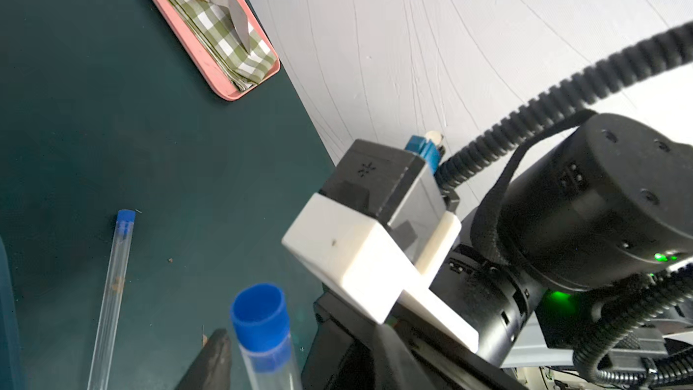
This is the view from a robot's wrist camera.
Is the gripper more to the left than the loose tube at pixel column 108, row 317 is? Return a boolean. False
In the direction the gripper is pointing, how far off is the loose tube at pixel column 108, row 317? About 13 centimetres.
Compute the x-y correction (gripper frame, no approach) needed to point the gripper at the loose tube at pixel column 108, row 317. Left by 17 centimetres / down by 15 centimetres.
